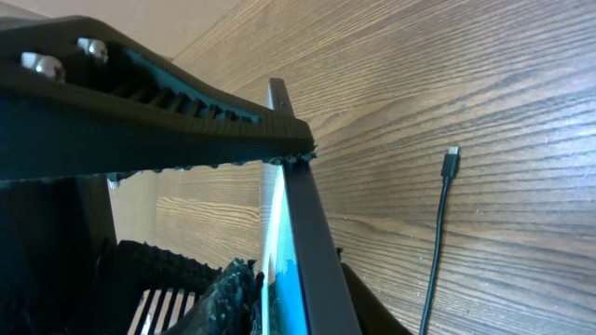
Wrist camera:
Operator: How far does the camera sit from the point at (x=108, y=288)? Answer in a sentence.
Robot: The z-distance from the camera to the point at (x=108, y=288) is 12.4cm.
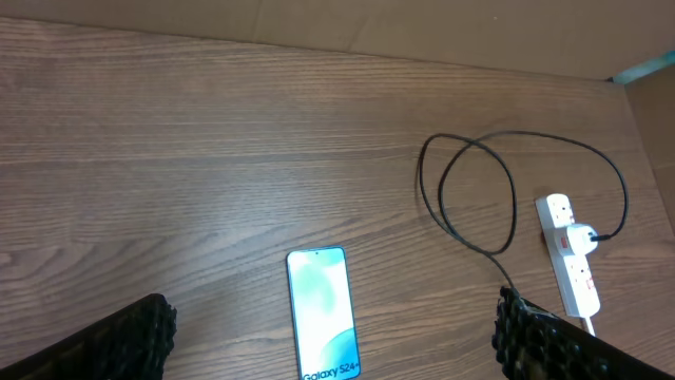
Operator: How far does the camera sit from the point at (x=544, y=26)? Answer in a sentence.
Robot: The z-distance from the camera to the point at (x=544, y=26) is 55.2cm.
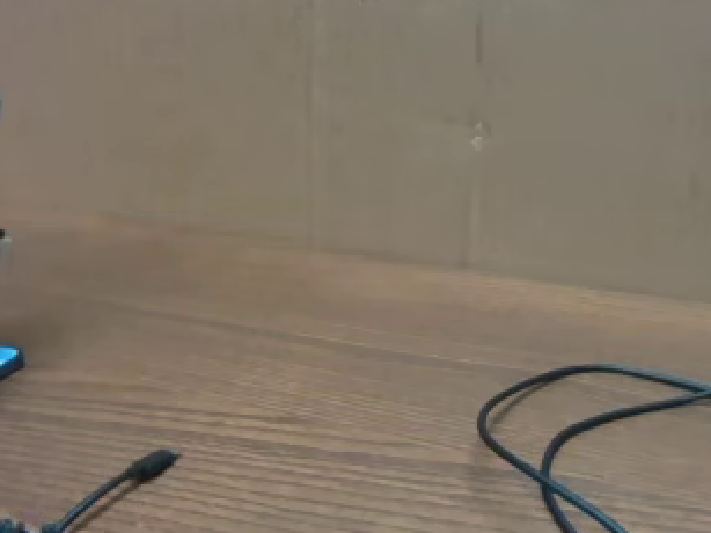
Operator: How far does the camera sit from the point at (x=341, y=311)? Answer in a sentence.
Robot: The z-distance from the camera to the point at (x=341, y=311) is 58.5cm.
